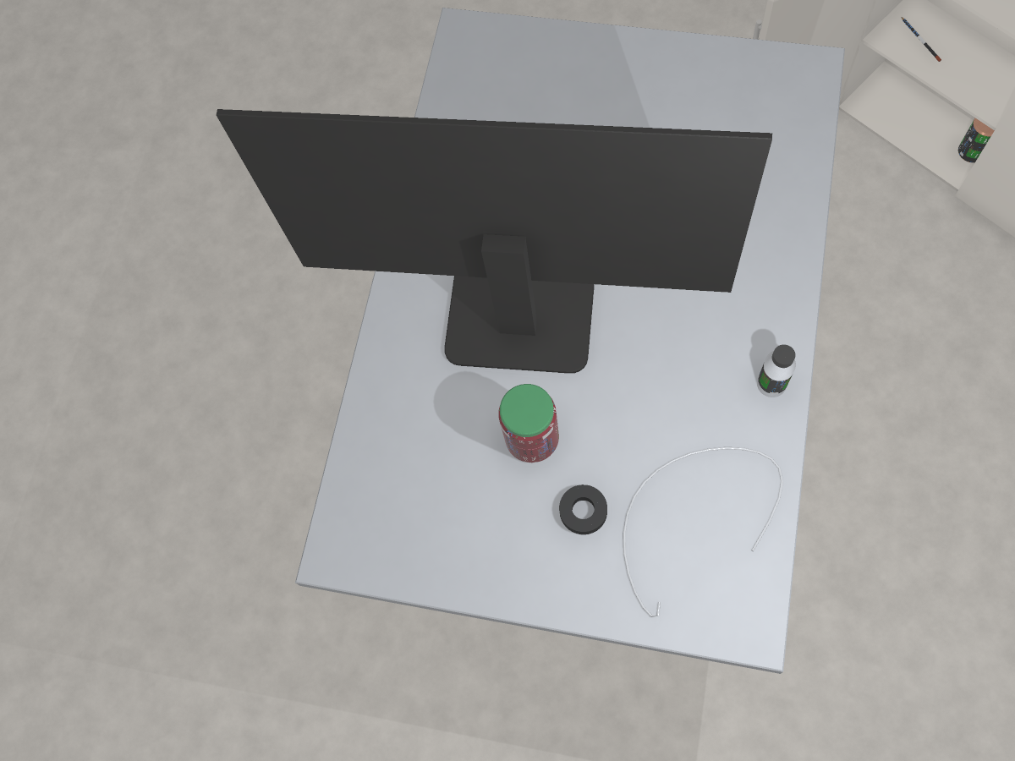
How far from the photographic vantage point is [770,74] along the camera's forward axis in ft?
5.763

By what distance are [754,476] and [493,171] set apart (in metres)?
0.605

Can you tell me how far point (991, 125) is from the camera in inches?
91.25

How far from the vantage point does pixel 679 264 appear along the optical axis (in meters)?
1.402

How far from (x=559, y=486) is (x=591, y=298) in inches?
11.81

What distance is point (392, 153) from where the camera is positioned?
4.001 ft

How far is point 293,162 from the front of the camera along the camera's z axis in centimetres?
126.2

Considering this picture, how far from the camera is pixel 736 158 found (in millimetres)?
1155

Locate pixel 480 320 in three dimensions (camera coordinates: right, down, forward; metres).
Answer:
(-0.041, -0.093, 1.632)

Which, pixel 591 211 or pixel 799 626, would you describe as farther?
pixel 799 626

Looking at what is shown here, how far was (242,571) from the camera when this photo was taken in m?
2.377

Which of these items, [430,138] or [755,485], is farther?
[755,485]

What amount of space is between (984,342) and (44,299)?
2.269 meters

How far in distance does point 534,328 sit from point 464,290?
0.454ft

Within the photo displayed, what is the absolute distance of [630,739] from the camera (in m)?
2.186

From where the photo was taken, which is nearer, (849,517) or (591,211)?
(591,211)

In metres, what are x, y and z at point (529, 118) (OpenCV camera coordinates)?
(0.037, -0.436, 1.765)

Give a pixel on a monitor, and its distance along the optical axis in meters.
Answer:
(508, 215), 1.327 meters
